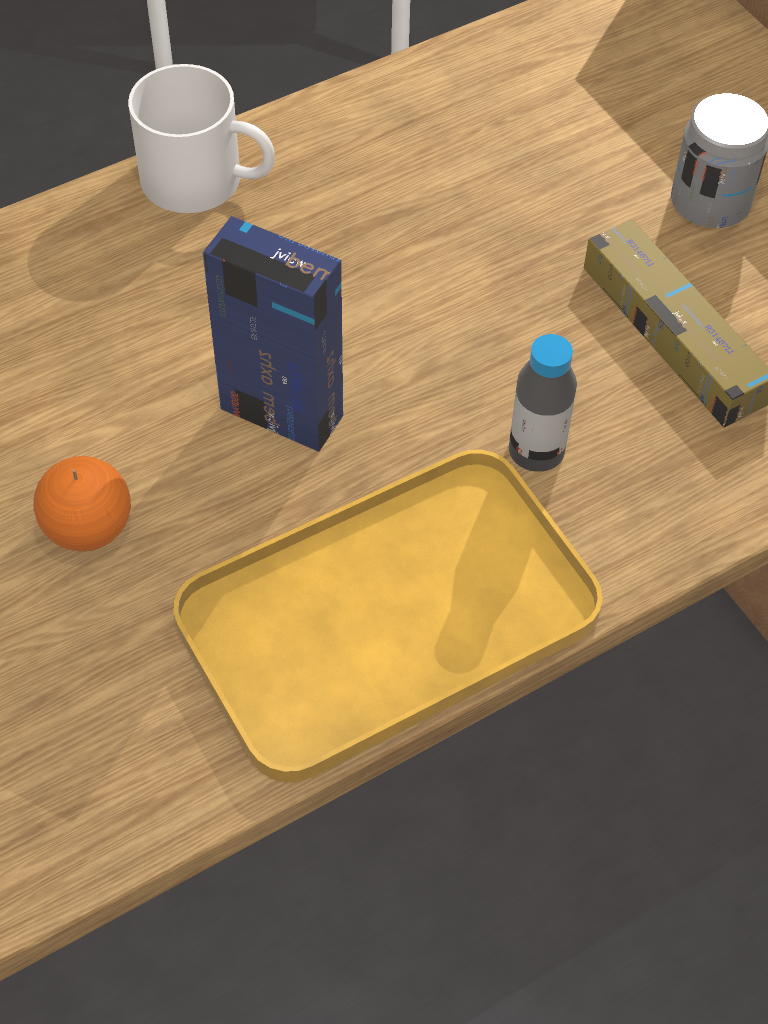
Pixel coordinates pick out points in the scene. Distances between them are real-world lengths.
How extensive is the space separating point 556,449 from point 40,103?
1.638m

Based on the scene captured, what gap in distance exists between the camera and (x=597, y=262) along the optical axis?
4.456 feet

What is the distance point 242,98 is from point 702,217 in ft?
4.549

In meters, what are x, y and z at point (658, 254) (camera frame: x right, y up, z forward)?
(0.225, 0.211, 1.345)

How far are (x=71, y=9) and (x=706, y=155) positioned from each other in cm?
168.8

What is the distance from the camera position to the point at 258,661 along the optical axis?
1170 millimetres

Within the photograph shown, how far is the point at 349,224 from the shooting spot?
1410mm

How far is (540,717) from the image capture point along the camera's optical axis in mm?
2022

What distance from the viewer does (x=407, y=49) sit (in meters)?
1.534

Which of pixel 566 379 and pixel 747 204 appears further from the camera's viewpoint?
pixel 747 204

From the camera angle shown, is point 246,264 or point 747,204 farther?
point 747,204

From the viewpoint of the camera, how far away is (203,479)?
126.0 cm

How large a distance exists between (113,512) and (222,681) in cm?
14.7

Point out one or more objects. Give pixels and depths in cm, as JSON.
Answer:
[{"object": "box", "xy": [678, 322], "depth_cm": 130.5}, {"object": "tray", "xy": [384, 613], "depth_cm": 119.3}]

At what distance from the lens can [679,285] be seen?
132.6 cm

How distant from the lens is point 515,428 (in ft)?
4.079

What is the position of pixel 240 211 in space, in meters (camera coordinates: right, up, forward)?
(-0.124, 0.259, 1.416)

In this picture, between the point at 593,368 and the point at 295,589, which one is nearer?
the point at 295,589
